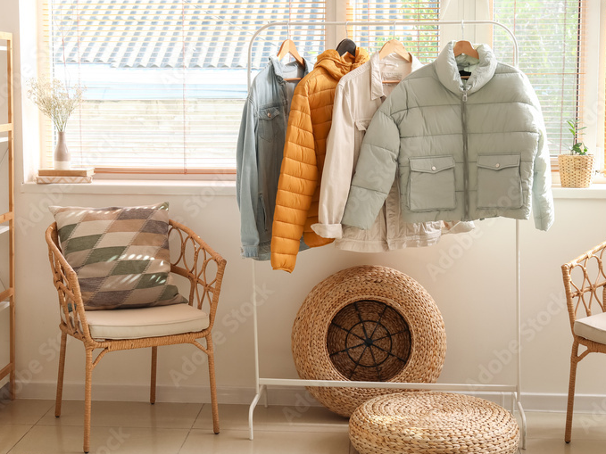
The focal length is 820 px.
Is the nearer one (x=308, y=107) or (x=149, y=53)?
(x=308, y=107)

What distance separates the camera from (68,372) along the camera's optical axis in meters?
3.60

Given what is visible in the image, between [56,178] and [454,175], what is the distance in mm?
1720

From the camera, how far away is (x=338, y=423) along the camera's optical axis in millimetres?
3336

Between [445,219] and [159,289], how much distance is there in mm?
1179

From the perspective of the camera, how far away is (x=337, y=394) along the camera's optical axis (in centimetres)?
331

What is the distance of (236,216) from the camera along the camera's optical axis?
353cm

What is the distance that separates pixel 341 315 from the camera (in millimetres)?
3485

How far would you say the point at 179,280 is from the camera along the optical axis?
3.55 m

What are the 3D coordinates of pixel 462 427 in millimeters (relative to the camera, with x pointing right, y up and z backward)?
(544, -685, -2830)

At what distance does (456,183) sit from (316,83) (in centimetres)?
62

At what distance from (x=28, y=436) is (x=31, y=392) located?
1.63 ft

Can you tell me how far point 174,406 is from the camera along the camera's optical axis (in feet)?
11.6

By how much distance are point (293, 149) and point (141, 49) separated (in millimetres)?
1185

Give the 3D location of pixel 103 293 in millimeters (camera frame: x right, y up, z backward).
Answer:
(-788, -262, -3213)

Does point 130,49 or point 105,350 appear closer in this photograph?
point 105,350

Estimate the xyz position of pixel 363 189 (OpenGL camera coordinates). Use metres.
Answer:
(0.21, 0.13, -2.88)

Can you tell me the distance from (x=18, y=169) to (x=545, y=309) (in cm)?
234

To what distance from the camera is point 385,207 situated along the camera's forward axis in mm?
3056

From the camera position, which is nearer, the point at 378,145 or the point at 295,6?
the point at 378,145

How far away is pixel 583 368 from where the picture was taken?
138 inches
